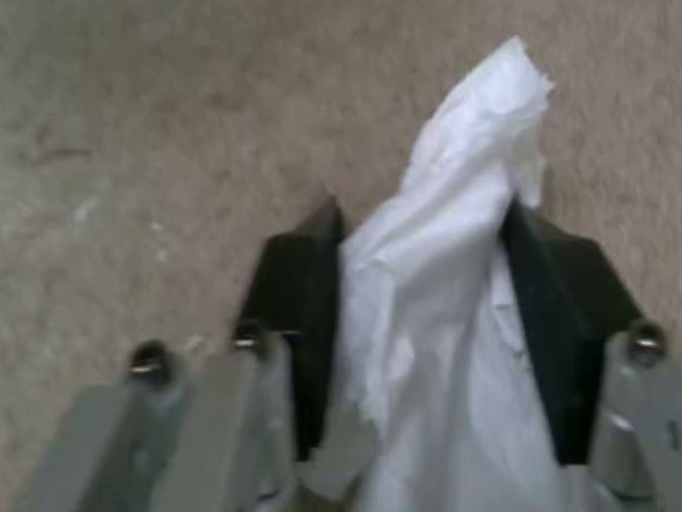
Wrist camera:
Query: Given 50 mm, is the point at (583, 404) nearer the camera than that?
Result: No.
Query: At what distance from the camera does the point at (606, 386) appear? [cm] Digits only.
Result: 8.9
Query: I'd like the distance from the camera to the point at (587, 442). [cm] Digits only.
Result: 9.5
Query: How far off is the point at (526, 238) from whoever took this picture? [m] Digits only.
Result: 0.117
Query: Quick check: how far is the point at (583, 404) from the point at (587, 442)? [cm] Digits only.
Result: 0.6
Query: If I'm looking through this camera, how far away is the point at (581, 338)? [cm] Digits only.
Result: 9.1
